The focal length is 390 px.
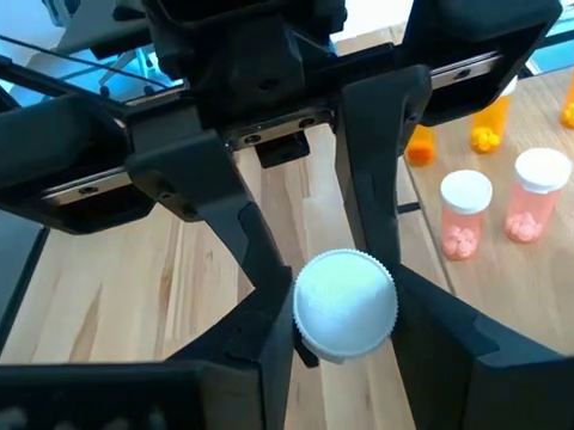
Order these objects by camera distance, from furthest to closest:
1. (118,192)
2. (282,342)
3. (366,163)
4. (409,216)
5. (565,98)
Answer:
(409,216) > (565,98) > (118,192) > (366,163) > (282,342)

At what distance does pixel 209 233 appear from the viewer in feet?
1.704

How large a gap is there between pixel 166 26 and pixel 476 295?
21.6cm

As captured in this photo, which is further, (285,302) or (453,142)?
(453,142)

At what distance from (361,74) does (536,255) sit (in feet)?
0.586

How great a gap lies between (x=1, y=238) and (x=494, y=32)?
98.86 inches

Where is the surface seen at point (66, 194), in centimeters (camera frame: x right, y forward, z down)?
(-7.2, 13.0, -0.7)

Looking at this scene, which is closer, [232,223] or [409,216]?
[232,223]

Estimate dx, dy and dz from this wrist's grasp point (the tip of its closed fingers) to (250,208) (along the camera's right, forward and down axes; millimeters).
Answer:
(-28, 24, -21)

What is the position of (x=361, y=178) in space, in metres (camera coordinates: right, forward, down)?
(0.025, 0.130, -0.012)

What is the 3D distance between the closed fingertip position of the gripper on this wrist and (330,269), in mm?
13

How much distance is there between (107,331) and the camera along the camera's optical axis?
0.473 m

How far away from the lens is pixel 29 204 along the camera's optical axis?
0.123m

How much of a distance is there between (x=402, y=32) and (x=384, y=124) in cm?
64.3

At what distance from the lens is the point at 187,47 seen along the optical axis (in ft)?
0.391

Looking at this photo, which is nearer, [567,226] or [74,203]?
[74,203]

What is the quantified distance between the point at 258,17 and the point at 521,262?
211 mm

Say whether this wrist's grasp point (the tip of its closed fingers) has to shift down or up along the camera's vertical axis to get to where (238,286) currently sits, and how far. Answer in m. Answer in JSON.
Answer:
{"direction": "down", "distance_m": 0.065}

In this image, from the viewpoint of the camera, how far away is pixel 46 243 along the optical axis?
0.599 m

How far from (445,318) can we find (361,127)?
2.89 inches

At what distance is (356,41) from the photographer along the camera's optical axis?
2.281 ft

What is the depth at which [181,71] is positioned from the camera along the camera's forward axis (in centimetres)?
12.3

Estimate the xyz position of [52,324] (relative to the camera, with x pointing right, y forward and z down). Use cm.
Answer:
(-29.7, 50.3, 13.9)

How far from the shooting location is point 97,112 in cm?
11.7

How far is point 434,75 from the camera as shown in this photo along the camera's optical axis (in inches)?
5.60

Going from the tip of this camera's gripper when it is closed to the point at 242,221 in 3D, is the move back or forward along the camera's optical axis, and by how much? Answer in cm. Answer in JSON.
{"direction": "forward", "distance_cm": 2.4}

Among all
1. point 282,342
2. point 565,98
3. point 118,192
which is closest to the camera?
point 282,342
